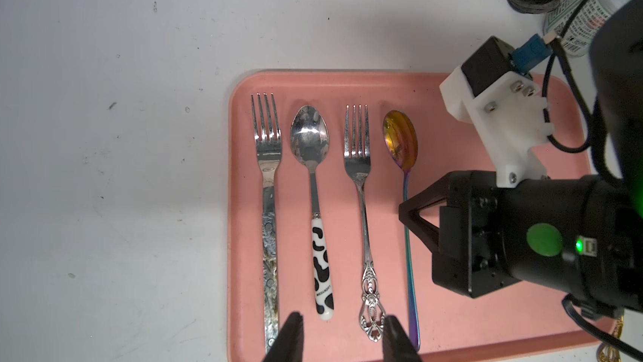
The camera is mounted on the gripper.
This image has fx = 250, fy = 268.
Should the jaws be shifted right to match up with the black-and-white blotched handle located at column 321, row 269? Answer: No
Looking at the image, does the iridescent metal spoon located at column 399, row 141 sit to the right of the end effector? Answer: Yes
Operator question: is the dark mottled handle located at column 270, row 254 on the right of the gripper? Answer: No
I'm aiming for the ornate silver fork located at column 358, row 160: left or right from here? Answer: Right
10 cm forward along the gripper axis — would that still leave it short of the ornate silver fork located at column 358, row 160? Answer: Yes
